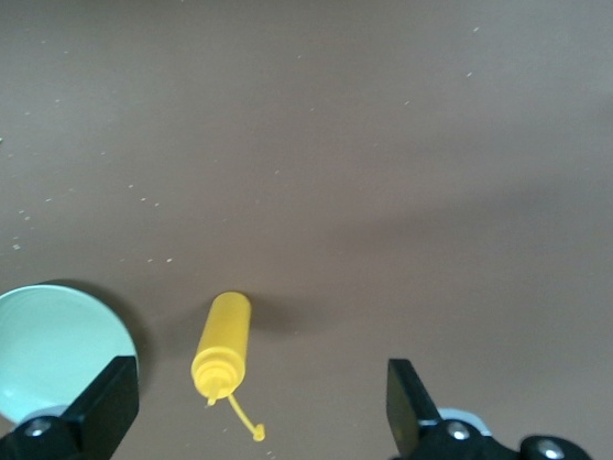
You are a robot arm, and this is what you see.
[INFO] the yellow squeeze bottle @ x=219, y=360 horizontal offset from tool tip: left: 53 mm
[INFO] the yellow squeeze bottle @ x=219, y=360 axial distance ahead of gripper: 203 mm
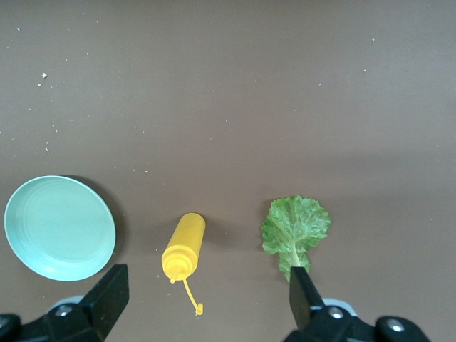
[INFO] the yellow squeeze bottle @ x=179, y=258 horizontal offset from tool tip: left: 50 mm
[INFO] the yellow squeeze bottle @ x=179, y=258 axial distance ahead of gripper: 177 mm
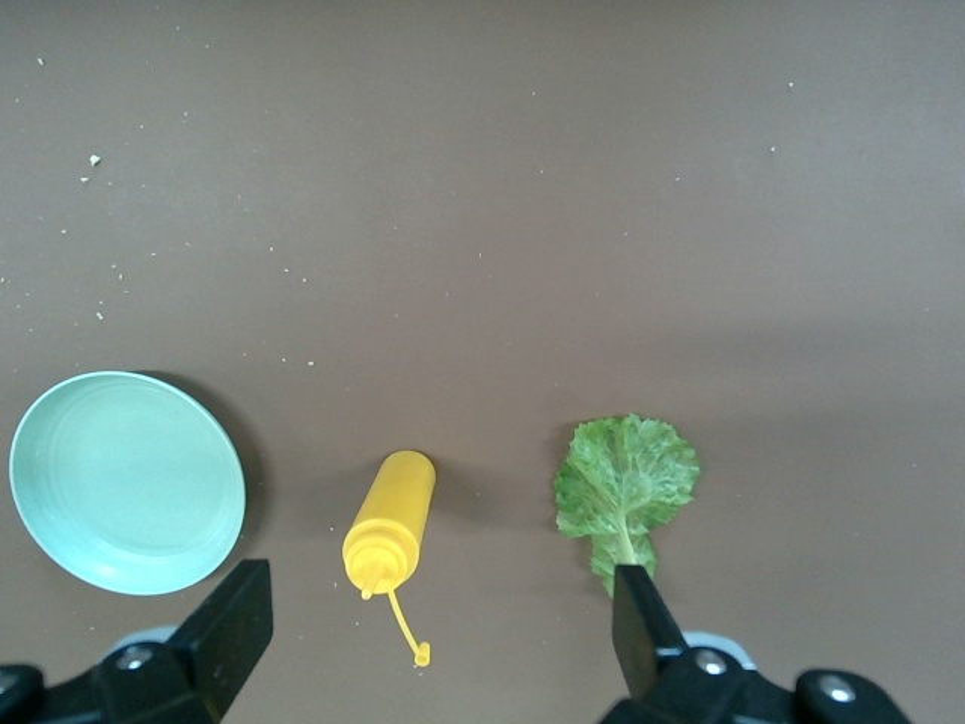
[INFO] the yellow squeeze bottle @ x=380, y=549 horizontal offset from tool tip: left: 50 mm
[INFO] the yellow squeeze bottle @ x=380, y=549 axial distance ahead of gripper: 176 mm
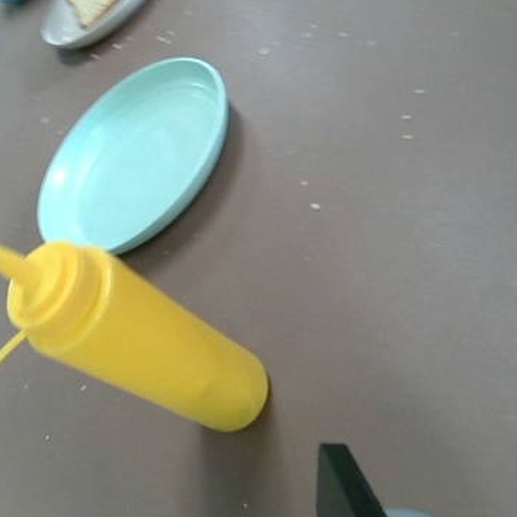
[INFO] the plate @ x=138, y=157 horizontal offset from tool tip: left: 35 mm
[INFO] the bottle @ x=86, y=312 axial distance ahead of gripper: 51 mm
